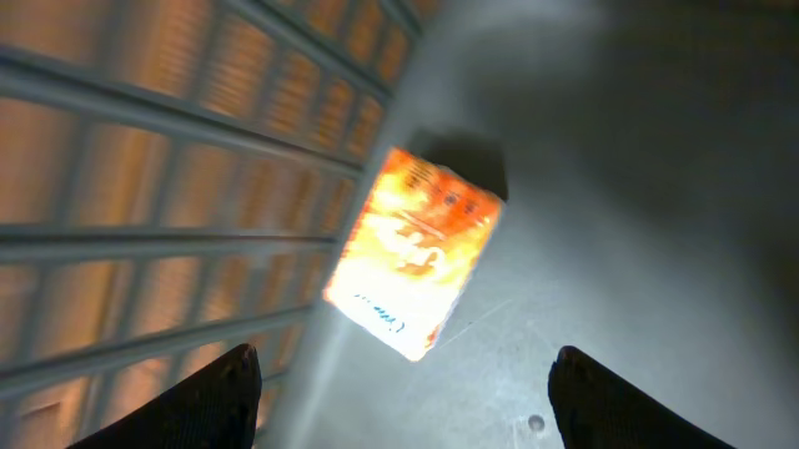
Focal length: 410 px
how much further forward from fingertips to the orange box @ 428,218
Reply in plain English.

The gripper's remaining advance to be level with the orange box @ 428,218 is 2.7 in.

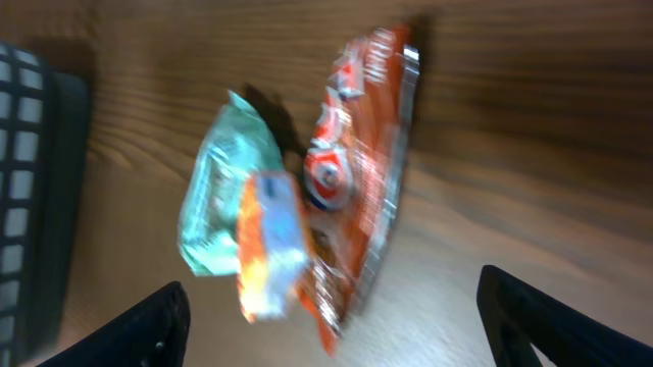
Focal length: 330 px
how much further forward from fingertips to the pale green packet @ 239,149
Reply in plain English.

The gripper's remaining advance to be level with the pale green packet @ 239,149 is 4.1 in.

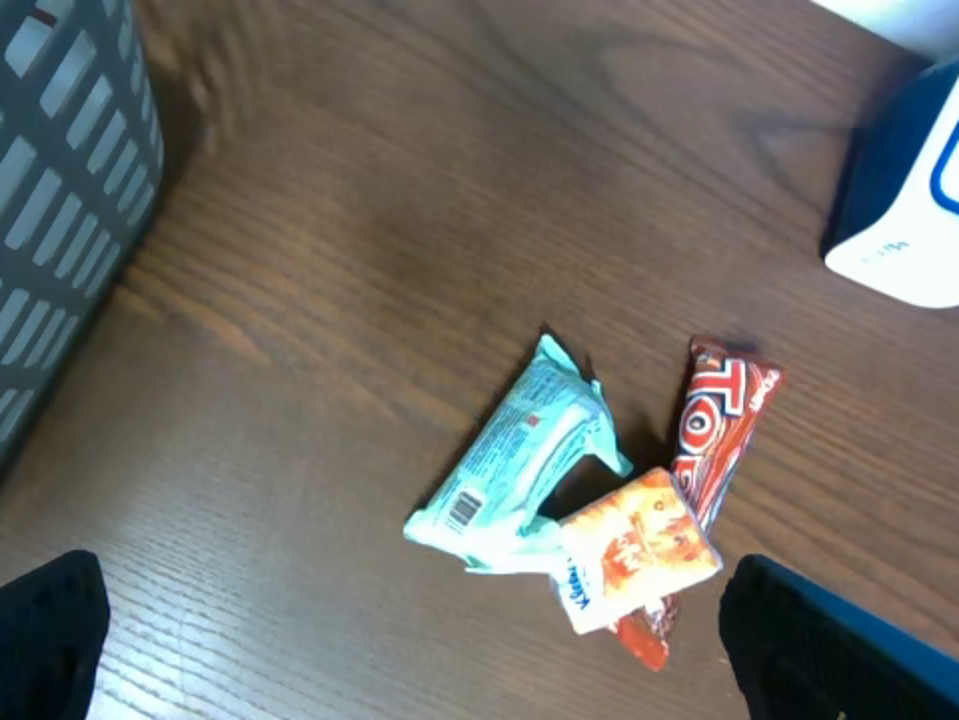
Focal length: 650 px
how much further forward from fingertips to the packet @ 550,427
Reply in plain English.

The gripper's remaining advance to be level with the packet @ 550,427 is 7.8 in.

